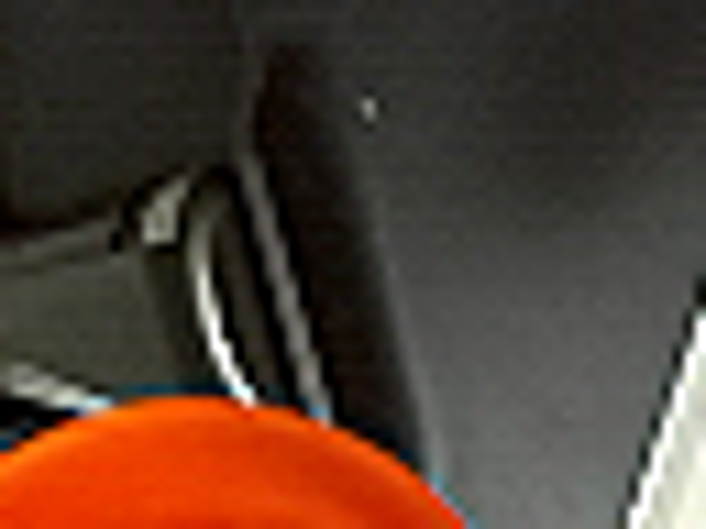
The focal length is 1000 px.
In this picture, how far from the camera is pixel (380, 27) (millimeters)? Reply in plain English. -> The range from the camera to pixel (380, 27) is 438 mm.
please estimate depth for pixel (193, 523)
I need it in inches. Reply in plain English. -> Relative to the camera, pixel (193, 523) sits at a depth of 6.1 in.
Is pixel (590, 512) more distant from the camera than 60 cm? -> no
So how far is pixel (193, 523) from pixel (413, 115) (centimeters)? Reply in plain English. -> A string stretched from pixel (193, 523) to pixel (413, 115) would measure 30.1 cm.
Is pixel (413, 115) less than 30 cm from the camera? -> no
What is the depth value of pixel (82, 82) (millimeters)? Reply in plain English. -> The distance from the camera to pixel (82, 82) is 539 mm.
